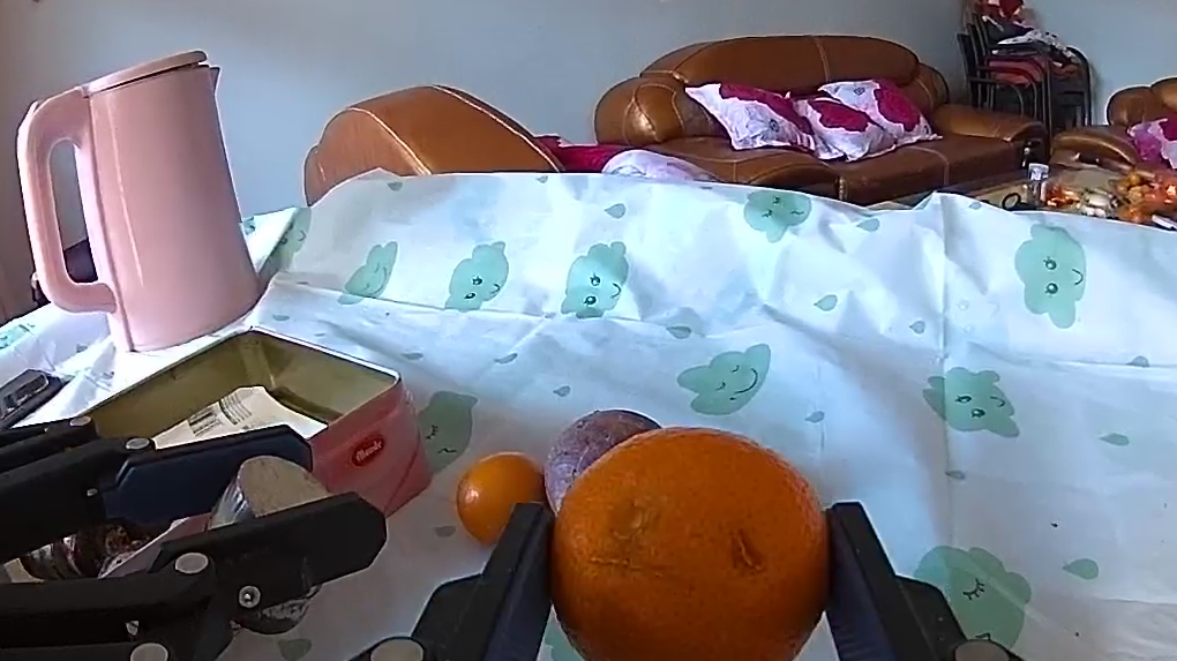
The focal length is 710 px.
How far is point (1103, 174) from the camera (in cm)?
220.4
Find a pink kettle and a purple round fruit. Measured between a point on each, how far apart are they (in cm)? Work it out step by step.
Pink kettle: at (177, 275), depth ~ 43.3 cm
Purple round fruit: at (593, 426), depth ~ 23.8 cm
Difference across the image ~ 35.9 cm
Depth difference = 43.3 - 23.8 = 19.5 cm
Distance = sqrt(difference across the image**2 + depth difference**2) = sqrt(35.9**2 + 19.5**2) = 40.9 cm
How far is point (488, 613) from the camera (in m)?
0.087
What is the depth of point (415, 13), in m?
2.260
